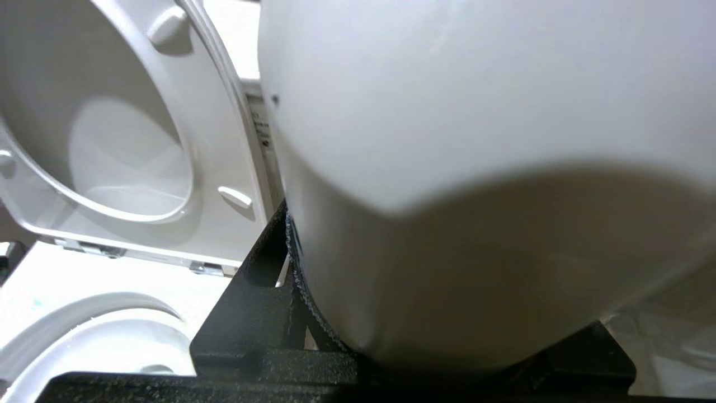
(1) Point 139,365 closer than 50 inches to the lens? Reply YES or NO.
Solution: YES.
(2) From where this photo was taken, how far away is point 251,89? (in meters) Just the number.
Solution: 0.363
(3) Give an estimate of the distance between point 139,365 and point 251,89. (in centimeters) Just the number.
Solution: 57.0
